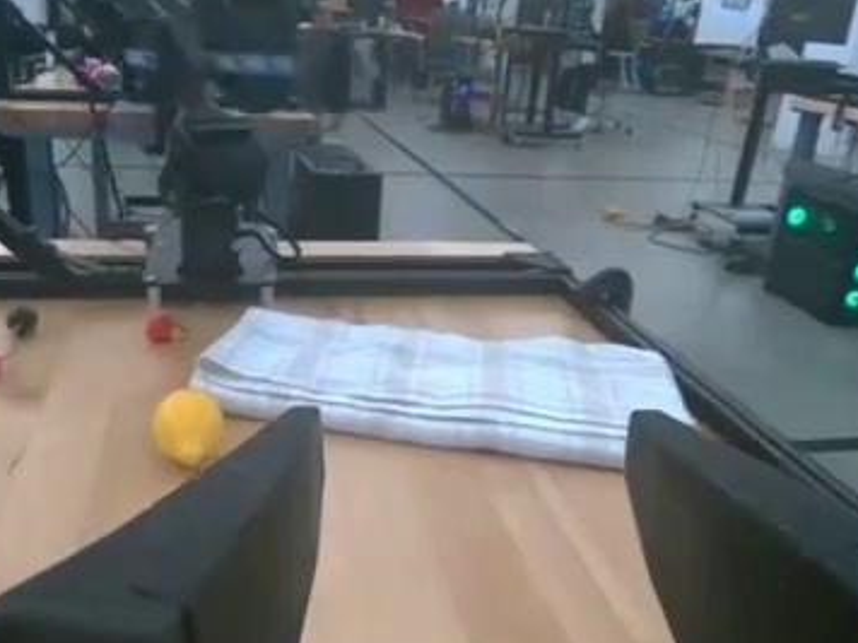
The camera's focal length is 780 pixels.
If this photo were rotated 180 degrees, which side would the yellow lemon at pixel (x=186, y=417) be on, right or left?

right

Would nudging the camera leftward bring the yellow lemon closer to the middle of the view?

yes

